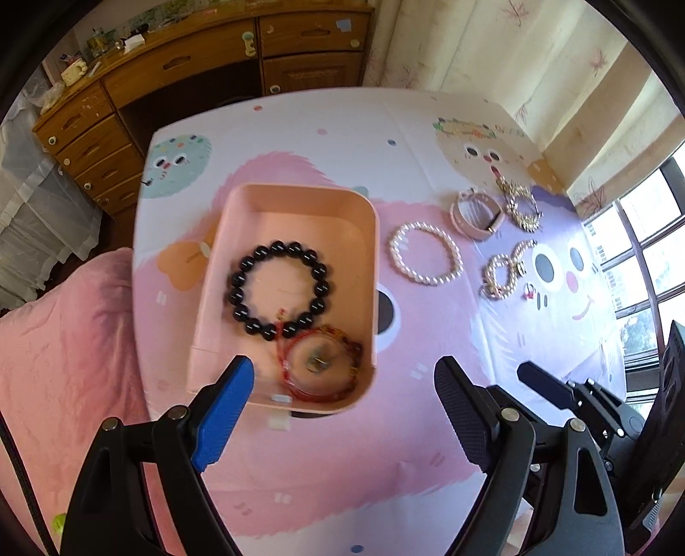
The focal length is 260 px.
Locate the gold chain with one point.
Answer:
(520,205)

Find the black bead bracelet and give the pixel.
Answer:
(281, 293)

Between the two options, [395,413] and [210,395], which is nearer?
[210,395]

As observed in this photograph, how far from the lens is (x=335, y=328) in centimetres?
22.2

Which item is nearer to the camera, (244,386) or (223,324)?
(244,386)

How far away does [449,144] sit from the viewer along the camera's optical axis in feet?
1.026

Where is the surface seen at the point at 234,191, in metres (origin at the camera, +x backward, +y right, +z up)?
(-0.203, -0.092, 0.085)

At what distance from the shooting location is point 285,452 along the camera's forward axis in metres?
0.191

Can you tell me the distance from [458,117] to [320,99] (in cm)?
22.9

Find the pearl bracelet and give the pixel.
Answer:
[426, 257]

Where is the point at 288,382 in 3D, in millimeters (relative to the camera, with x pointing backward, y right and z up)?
(-203, -43, -75)

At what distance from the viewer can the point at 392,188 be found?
275mm

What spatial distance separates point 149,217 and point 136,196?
94.6cm

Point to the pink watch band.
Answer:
(475, 212)

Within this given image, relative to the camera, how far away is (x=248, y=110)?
30.0cm

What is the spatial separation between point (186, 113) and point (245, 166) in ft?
2.337

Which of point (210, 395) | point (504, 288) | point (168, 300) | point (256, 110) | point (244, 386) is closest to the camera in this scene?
point (210, 395)

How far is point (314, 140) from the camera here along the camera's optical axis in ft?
0.942

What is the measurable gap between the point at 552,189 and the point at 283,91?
831mm

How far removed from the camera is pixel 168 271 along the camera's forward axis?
0.225 meters

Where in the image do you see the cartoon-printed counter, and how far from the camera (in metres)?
[343, 471], 0.190 metres

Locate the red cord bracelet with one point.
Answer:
(319,370)

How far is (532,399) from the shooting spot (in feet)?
0.723
